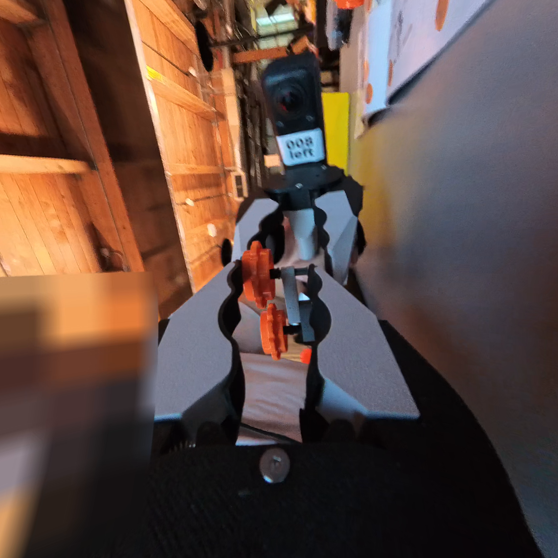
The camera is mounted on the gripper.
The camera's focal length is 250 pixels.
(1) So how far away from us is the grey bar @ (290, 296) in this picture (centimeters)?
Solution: 14.5cm.
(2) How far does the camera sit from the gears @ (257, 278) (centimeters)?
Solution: 13.8cm.
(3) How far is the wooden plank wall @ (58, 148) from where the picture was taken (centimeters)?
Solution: 275.6cm.
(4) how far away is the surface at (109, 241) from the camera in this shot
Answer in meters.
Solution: 3.202m.
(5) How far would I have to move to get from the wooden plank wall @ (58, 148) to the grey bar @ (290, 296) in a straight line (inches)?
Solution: 148.4in.
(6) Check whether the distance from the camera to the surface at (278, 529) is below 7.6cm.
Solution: Yep.
